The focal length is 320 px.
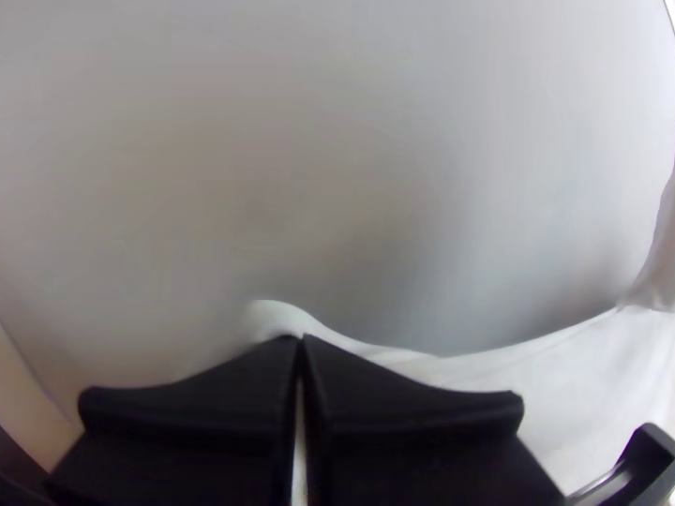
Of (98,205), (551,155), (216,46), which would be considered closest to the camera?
(216,46)

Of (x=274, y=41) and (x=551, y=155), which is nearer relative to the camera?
(x=274, y=41)

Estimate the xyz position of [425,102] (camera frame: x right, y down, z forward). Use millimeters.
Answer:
(115, -189, 368)

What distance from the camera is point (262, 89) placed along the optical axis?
0.336 m

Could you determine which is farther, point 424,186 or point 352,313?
point 352,313

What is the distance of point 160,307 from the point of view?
41.6cm

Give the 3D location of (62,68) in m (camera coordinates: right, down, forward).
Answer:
(-0.366, -0.262, 0.266)

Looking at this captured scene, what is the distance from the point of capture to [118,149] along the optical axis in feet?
1.080

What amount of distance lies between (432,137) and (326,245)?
7.83 inches

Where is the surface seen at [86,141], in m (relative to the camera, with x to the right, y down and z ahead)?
(-0.327, -0.154, 0.315)

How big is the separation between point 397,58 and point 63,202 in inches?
19.52

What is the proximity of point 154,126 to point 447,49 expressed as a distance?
38.6 centimetres

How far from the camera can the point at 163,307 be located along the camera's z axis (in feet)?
1.367

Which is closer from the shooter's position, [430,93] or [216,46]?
[216,46]

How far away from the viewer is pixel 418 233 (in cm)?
43.1

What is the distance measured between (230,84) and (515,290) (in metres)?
0.530

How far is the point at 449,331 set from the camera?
1.645ft

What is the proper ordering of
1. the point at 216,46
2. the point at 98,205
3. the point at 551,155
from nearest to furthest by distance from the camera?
1. the point at 216,46
2. the point at 98,205
3. the point at 551,155

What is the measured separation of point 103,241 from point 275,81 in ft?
1.044

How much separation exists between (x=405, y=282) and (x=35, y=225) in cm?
58.2

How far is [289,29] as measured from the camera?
313 mm

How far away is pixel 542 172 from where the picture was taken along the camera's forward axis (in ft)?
1.398

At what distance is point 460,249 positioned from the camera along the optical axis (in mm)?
451
